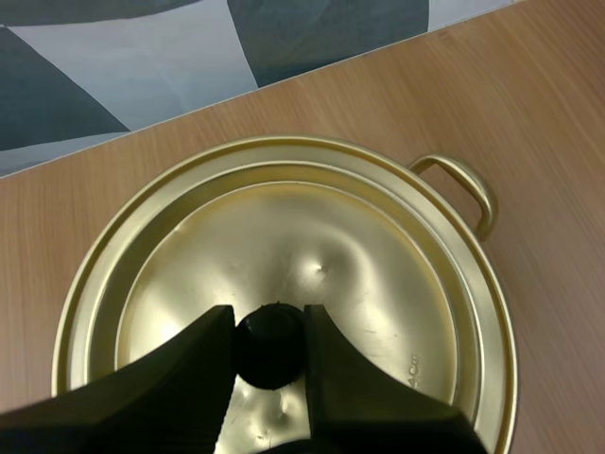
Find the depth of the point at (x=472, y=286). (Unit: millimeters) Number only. 141
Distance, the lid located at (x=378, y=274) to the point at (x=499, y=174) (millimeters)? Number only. 171
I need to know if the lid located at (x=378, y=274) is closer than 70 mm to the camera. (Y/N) N.
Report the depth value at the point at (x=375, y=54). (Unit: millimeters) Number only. 316
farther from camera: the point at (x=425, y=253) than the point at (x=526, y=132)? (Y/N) N.
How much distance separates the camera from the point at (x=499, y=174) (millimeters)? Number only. 269
